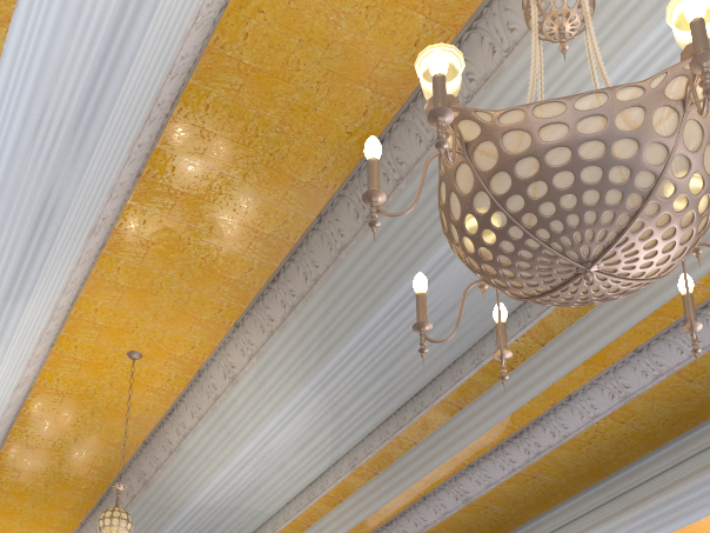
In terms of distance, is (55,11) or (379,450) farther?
(379,450)

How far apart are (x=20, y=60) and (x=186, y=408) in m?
3.32

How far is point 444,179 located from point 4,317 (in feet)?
11.5

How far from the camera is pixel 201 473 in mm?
6852

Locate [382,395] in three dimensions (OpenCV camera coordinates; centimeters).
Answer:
(16, 72, 570)

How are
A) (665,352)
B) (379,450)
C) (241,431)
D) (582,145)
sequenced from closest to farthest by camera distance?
(582,145), (665,352), (379,450), (241,431)

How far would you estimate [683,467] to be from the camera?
15.5 ft

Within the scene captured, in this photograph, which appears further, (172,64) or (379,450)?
(379,450)

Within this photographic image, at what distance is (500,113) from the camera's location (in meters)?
2.36

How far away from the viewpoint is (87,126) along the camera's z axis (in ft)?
14.1

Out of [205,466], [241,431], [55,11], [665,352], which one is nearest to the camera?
[55,11]

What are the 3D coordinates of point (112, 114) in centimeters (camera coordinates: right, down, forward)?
(-96, -57, 429)

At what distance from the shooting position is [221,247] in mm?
5653

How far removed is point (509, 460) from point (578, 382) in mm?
711

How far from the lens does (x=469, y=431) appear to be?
521cm

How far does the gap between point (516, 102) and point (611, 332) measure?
3.39 ft

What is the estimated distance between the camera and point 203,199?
5.36 m

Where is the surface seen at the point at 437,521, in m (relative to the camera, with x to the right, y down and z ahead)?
(0.49, 1.47, 5.76)

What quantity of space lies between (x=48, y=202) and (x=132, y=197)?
74cm

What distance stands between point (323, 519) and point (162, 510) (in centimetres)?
159

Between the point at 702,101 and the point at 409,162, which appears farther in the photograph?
the point at 409,162

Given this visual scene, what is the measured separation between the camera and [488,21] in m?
4.45

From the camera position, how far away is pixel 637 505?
4.66 meters
